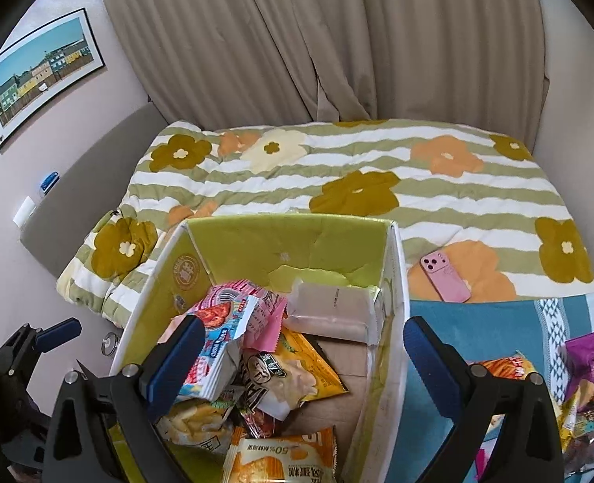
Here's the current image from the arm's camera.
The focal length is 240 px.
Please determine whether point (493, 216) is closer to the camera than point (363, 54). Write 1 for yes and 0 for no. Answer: 1
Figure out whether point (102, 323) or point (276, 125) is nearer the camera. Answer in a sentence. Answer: Looking at point (276, 125) and point (102, 323), what sits nearer the lens is point (102, 323).
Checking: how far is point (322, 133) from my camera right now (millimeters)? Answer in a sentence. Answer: The camera is separated from point (322, 133) by 967mm.
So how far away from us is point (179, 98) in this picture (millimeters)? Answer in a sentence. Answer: The distance between the lens and point (179, 98) is 1107mm.
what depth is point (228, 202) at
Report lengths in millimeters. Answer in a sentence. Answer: In this image, the depth of point (228, 202) is roughly 820mm.
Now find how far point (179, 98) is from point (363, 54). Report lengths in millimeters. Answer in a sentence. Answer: distance from point (363, 54) to point (179, 98) is roughly 1027mm
